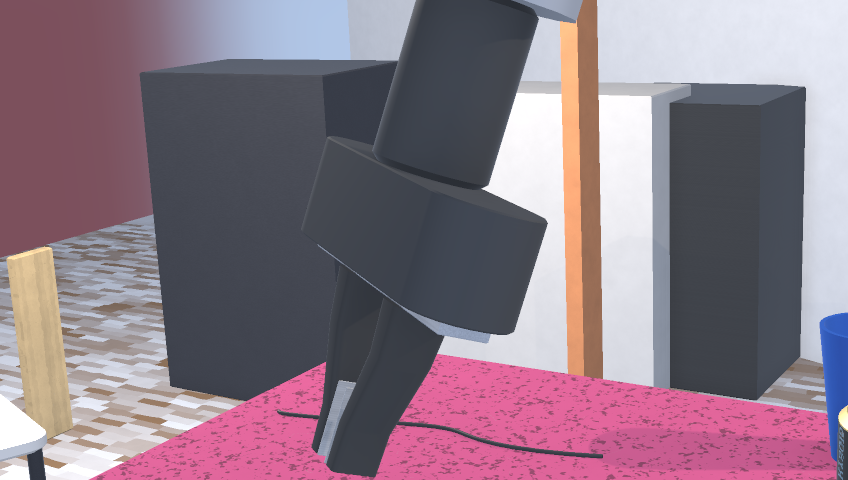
viewer distance to the point at x=593, y=454 (m): 0.88
viewer distance to the point at x=679, y=175 (m): 3.50
viewer distance to the point at x=574, y=223 (m): 2.90
viewer distance to the point at x=667, y=259 (m): 3.56
viewer distance to the point at x=530, y=451 (m): 0.90
viewer distance to the point at x=225, y=77 (m): 3.49
